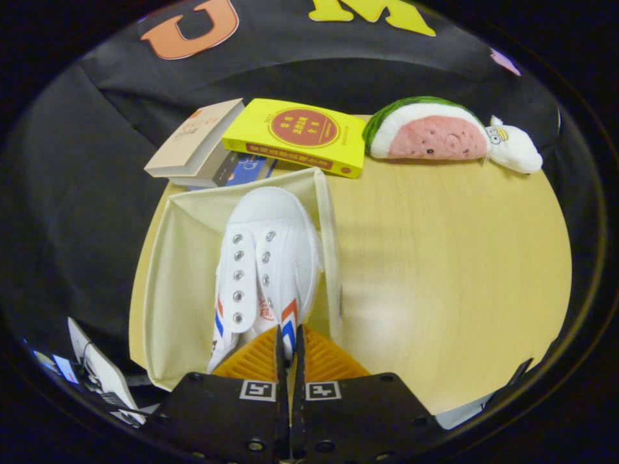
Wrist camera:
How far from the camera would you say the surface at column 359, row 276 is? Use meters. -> Along the camera's viewing axis, the surface at column 359, row 276 is 0.289 meters out.
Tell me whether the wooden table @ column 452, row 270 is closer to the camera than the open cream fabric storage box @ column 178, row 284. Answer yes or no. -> no
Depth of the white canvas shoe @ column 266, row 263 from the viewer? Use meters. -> The white canvas shoe @ column 266, row 263 lies at roughly 0.142 meters from the camera.
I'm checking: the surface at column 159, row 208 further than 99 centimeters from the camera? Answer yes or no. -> no
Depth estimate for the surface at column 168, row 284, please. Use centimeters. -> The distance between the lens and the surface at column 168, row 284 is 19.3 centimeters.
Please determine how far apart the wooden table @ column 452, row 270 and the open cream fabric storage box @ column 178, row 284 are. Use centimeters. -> The wooden table @ column 452, row 270 and the open cream fabric storage box @ column 178, row 284 are 39.6 centimeters apart.
